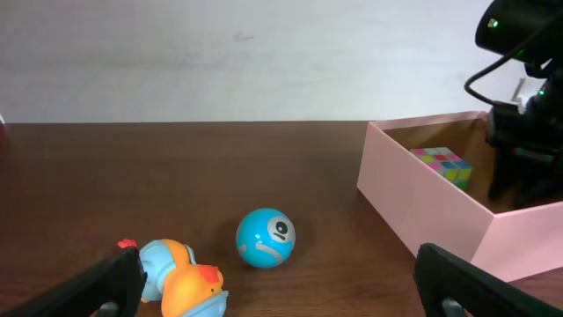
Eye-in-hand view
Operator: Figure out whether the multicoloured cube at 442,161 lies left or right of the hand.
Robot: Right
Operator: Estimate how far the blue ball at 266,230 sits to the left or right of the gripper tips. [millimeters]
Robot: Left 13 mm
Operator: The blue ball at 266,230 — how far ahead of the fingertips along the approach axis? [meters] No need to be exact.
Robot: 0.14 m
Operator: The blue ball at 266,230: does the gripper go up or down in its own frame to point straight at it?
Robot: Down
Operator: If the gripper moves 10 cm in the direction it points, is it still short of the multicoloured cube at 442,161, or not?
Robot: Yes
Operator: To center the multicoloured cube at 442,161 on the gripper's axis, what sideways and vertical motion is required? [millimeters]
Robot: Right 207 mm; down 92 mm
